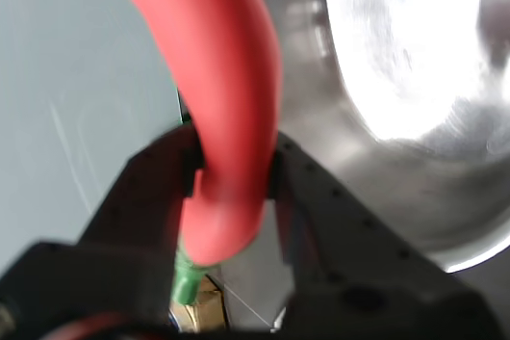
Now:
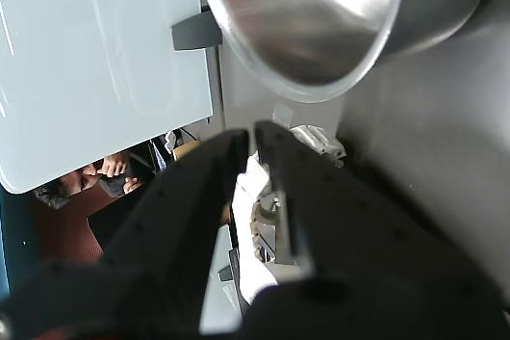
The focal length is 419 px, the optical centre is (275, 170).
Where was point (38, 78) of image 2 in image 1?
[13, 212]
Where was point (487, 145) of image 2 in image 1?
out of view
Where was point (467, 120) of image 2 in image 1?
out of view
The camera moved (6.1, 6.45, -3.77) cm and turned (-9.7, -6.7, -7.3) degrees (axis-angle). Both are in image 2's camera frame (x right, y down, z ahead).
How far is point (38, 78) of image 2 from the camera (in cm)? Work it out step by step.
Same point in image 1: (13, 212)
Lens distortion: too large to triangulate
Depth ≈ 45.8 cm
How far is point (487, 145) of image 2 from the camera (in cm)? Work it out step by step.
Same point in image 1: out of view, so can't triangulate
Depth ≈ 24.5 cm
